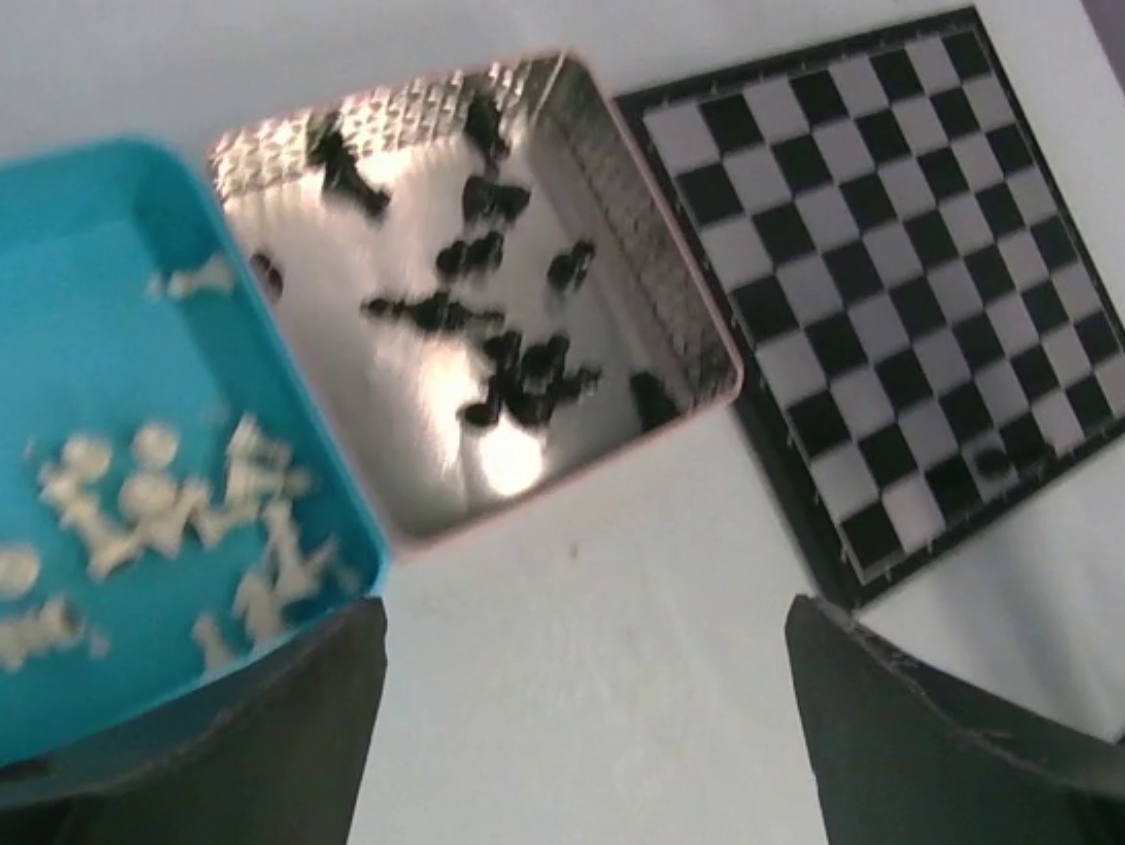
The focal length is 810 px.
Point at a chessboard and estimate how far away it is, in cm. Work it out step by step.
Position in the image: (860, 186)
Edge pixels: (784, 54), (998, 516)
Size in pixels = √((998 - 784)² + (516 - 54)²) = 509 px
Actual size ≈ 27.8 cm
Depth = focal length · actual size / size in pixels = 810 · 27.8 / 509 = 44.2 cm
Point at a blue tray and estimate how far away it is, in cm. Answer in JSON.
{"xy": [48, 246], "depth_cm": 30.6}
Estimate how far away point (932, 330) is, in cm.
44.3
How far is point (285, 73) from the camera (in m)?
0.350
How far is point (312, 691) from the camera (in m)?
0.109
